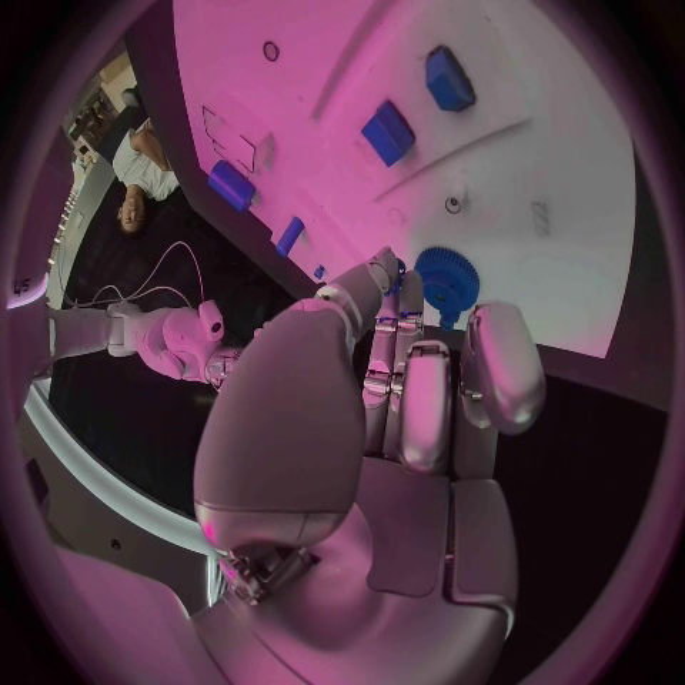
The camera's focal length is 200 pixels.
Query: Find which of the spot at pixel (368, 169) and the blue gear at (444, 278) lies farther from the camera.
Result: the blue gear at (444, 278)
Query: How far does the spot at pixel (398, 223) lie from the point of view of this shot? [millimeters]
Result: ~140 mm
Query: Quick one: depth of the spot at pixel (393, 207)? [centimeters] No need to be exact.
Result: ~13 cm
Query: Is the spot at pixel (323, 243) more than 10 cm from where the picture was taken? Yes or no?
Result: yes
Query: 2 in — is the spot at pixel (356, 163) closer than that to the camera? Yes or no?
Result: no
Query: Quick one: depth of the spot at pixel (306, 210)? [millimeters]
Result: ~176 mm
